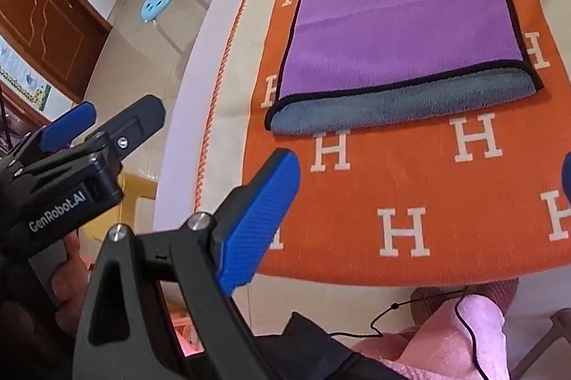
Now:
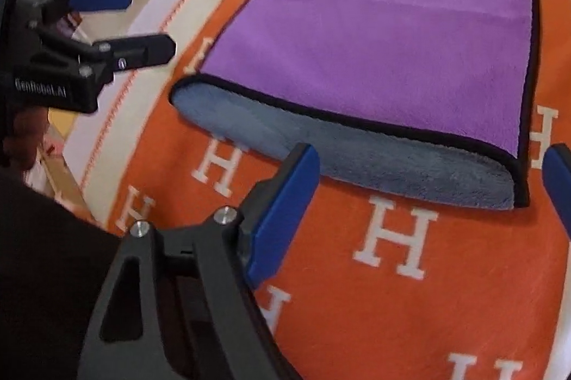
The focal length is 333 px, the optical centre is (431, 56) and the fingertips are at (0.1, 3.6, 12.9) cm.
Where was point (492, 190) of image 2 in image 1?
[520, 85]
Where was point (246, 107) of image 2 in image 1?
[336, 104]
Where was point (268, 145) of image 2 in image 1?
[368, 119]
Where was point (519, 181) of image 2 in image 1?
[532, 74]
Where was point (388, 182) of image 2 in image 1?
[458, 105]
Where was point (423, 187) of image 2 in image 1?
[480, 99]
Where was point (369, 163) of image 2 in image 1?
[442, 99]
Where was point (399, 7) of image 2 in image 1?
[410, 4]
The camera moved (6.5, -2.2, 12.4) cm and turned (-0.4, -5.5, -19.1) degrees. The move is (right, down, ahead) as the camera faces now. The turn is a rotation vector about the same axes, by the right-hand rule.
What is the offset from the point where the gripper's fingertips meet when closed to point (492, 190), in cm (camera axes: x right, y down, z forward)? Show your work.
Match in image 1: (520, 85)
Lens distortion: too large to triangulate
Depth ≈ 18.1 cm
Right of the camera ≈ 3.6 cm
Down from the camera ≈ 7.8 cm
From the fingertips = (right, down, depth) - fingertips = (3.6, 7.8, 18.1) - (0.1, 3.6, 12.9) = (3.5, 4.2, 5.2) cm
Between the fingers? no
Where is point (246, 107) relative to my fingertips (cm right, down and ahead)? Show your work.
Match in image 1: (336, 104)
Lens distortion: too large to triangulate
Depth ≈ 22.9 cm
Right of the camera ≈ -14.5 cm
Down from the camera ≈ 4.0 cm
From the fingertips = (right, down, depth) - fingertips = (-14.5, 4.0, 22.9) - (0.1, 3.6, 12.9) = (-14.6, 0.4, 10.0) cm
Between the fingers? no
